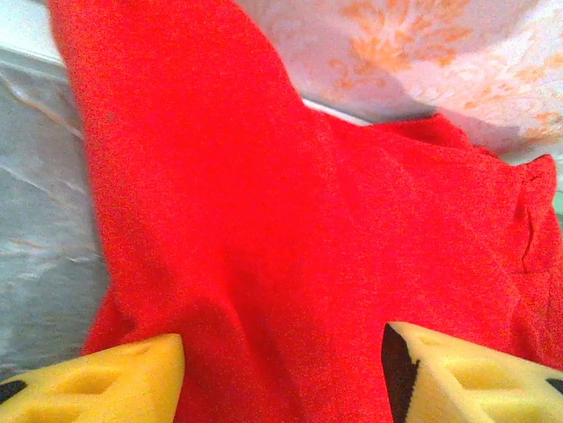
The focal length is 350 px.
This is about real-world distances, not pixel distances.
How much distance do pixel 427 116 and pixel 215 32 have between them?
0.447ft

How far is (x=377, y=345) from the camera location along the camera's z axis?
12.0 centimetres

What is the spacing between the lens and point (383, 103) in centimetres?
18.1

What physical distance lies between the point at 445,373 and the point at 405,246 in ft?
0.278

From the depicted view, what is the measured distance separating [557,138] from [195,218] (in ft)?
0.779

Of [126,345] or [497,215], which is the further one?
[497,215]

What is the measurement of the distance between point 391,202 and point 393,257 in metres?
0.023

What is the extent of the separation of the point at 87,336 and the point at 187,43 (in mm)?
87

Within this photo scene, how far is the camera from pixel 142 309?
87 mm

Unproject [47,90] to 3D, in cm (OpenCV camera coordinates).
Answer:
(-6.8, -3.6, 10.1)

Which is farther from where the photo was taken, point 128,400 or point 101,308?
point 101,308

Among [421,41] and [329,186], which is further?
[421,41]

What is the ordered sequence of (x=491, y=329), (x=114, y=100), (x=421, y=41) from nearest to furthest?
(x=114, y=100) < (x=421, y=41) < (x=491, y=329)

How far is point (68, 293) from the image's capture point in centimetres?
9.3

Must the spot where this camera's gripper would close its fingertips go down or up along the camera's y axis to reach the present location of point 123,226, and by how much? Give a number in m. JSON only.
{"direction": "up", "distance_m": 0.031}

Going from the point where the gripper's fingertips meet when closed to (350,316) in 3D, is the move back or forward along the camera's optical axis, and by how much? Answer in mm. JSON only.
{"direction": "forward", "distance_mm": 22}

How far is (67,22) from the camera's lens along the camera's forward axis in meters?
0.092

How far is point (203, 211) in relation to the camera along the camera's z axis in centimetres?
9.7

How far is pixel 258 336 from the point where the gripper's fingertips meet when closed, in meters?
0.011

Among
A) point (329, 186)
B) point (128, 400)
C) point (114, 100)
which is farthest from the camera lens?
point (329, 186)

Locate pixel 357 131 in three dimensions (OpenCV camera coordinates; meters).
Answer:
(0.035, -0.035, 0.150)

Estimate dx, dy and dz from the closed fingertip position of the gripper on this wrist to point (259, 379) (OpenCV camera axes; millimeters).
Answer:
(-6, 13, 6)

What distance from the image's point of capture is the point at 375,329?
0.400 feet

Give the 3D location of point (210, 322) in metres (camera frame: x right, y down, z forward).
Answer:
(-0.018, 0.029, 0.092)

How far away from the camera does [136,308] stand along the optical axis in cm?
8.6

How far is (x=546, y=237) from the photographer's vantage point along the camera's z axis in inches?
8.31
